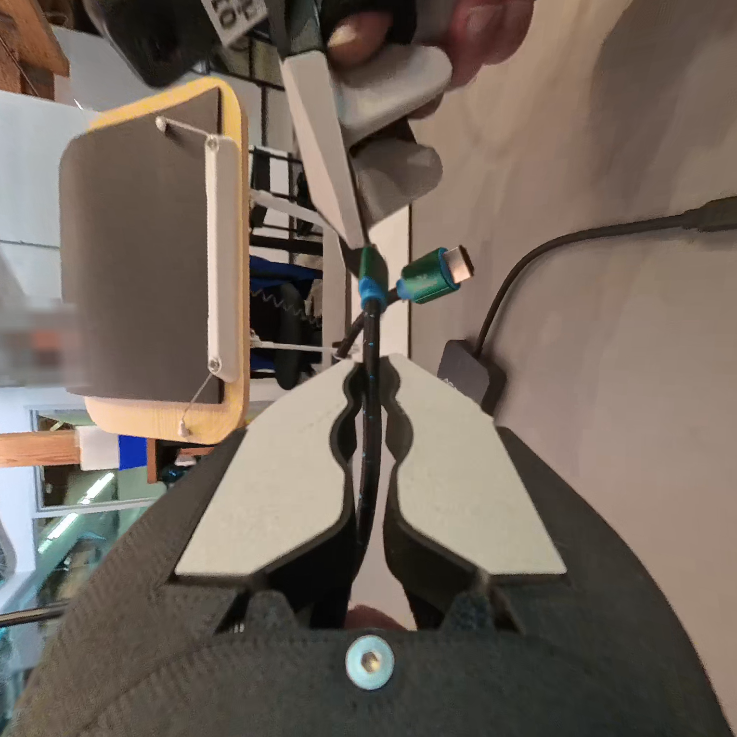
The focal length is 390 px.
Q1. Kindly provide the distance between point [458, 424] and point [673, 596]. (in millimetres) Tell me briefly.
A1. roughly 146 millimeters

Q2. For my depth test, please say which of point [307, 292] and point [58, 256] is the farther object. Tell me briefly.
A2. Point [58, 256] is farther.

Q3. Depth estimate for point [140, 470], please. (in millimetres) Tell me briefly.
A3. 4262 millimeters, roughly.

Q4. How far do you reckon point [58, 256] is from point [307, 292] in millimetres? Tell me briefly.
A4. Roughly 3290 millimeters in a straight line.

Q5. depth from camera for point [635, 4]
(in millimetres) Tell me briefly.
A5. I'd say 183 millimeters.

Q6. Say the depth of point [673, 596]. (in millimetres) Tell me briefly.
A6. I'd estimate 154 millimeters.

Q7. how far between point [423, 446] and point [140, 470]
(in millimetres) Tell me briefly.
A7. Approximately 5015 millimeters.

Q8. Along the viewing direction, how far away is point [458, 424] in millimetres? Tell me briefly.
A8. The camera is 94 millimeters from point [458, 424].

